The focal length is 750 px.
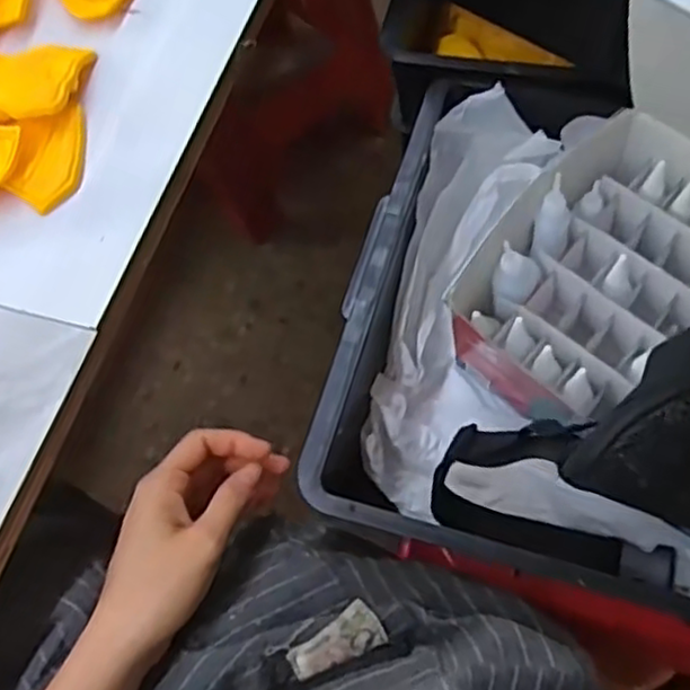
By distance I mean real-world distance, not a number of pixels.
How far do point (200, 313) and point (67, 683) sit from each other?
909 millimetres

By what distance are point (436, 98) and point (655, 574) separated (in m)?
0.364

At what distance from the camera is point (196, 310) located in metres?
1.268

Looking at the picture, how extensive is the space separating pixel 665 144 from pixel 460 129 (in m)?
0.155

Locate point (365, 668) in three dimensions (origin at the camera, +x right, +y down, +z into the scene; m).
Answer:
(0.013, 0.171, 0.425)

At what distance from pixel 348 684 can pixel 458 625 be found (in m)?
0.071

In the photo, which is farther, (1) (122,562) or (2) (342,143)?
(2) (342,143)

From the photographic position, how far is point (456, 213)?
57.8cm

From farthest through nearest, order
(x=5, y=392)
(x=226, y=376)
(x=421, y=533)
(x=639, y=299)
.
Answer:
1. (x=226, y=376)
2. (x=639, y=299)
3. (x=421, y=533)
4. (x=5, y=392)

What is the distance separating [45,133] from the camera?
1.533ft

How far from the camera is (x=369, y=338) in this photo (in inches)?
19.92

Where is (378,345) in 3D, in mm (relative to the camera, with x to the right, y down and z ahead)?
(24, -1, 530)

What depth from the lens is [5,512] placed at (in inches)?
15.51

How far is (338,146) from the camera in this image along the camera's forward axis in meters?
1.294

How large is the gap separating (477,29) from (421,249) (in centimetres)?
25.0

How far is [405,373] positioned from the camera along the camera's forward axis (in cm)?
54.0

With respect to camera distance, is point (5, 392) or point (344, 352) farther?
point (344, 352)

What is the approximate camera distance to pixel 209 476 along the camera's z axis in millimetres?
480

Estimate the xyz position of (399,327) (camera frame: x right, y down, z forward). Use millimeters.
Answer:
(40, -14, 535)

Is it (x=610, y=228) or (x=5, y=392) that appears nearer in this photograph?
(x=5, y=392)

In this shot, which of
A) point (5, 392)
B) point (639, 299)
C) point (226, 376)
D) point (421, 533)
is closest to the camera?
point (5, 392)

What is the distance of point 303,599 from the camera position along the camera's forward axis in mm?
449

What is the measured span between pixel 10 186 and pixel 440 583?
355mm
